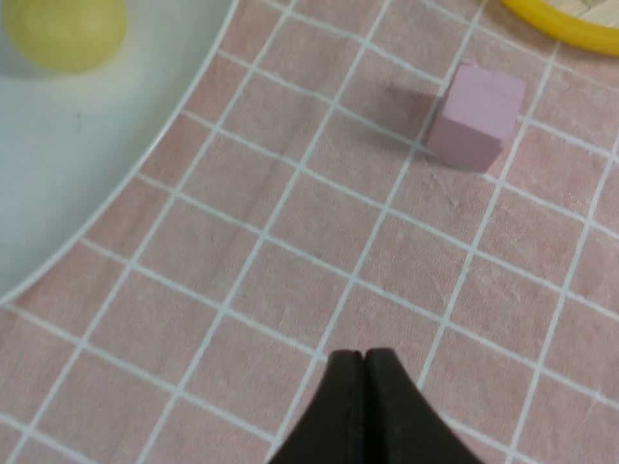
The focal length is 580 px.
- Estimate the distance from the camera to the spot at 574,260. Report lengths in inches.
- 11.3 inches
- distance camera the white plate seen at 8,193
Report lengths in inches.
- 11.2 inches
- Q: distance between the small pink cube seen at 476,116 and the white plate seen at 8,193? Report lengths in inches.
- 8.8 inches
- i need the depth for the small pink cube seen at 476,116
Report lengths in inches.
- 10.7 inches
